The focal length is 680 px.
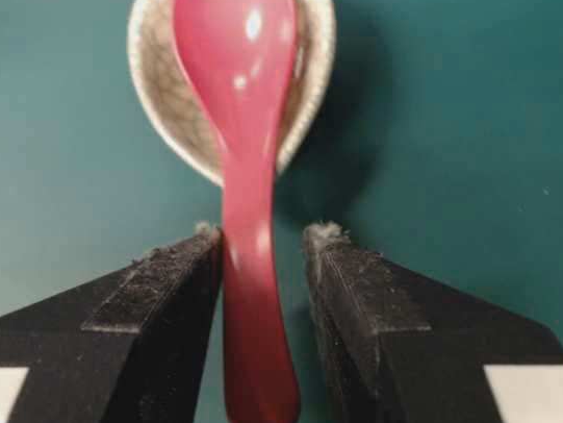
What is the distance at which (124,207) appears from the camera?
0.705 ft

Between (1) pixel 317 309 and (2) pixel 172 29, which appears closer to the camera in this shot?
(1) pixel 317 309

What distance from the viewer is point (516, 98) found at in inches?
8.03

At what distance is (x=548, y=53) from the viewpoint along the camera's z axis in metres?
0.21

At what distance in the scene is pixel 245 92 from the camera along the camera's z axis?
0.642 ft

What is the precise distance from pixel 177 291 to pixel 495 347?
0.175 ft

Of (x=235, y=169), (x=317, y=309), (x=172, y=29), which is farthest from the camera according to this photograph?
(x=172, y=29)

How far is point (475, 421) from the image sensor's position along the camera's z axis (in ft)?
0.25

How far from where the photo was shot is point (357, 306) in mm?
103

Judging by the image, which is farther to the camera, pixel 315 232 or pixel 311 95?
pixel 311 95

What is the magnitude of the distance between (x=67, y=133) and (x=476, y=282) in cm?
14.3

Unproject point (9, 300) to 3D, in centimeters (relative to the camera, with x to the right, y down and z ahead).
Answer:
(-8.4, 2.8, 20.9)

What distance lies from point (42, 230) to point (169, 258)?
10.8 cm

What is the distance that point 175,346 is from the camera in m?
0.12

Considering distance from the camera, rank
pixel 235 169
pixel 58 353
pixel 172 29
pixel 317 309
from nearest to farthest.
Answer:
1. pixel 58 353
2. pixel 317 309
3. pixel 235 169
4. pixel 172 29

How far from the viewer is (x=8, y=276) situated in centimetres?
21.3

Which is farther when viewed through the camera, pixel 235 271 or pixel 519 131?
pixel 519 131

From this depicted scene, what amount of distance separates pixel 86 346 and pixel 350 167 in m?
0.13

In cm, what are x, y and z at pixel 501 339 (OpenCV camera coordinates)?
(2.7, 1.5, 8.2)

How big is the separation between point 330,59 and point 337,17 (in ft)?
0.16

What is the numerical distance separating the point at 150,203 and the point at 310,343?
0.07 meters

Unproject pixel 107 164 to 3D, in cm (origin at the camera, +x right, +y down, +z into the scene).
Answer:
(-5.8, -1.6, 22.3)

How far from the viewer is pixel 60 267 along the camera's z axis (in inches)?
8.27
